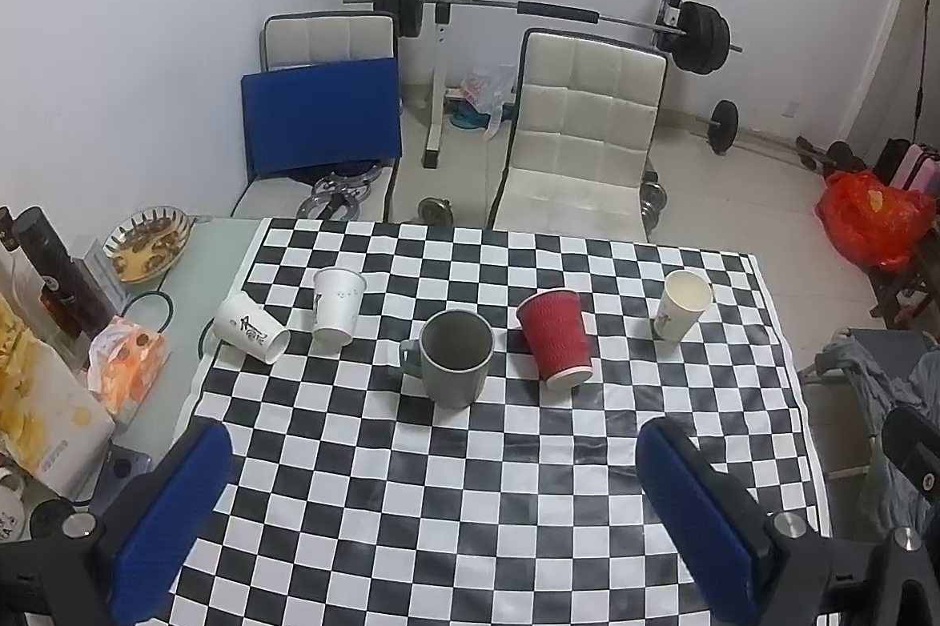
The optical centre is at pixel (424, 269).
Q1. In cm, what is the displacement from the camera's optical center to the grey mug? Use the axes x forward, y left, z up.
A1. 52.5, -2.8, -11.4

